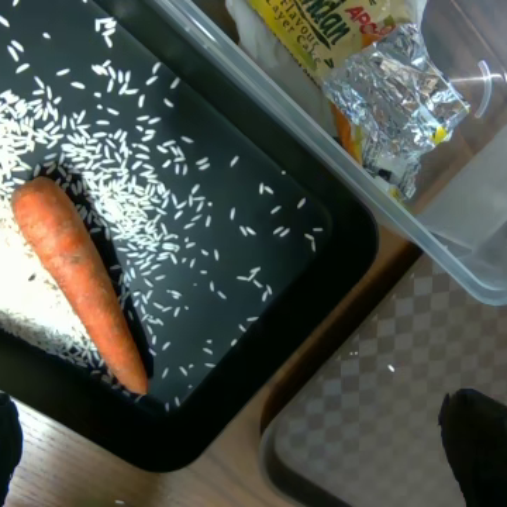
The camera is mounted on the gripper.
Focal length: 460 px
Operator: Does the end effector have to travel left to line up with the orange carrot at (47, 217)?
Robot: Yes.
Operator: For a student exercise: find the displacement, in the gripper frame, from the fingertips to the black tray at (159, 438).
Robot: 4.1 cm to the left / 15.5 cm down / 13.3 cm forward.
Operator: Along the approach vector, what's the offset from the TCP to the orange carrot at (47, 217)?
Robot: About 13.3 cm.
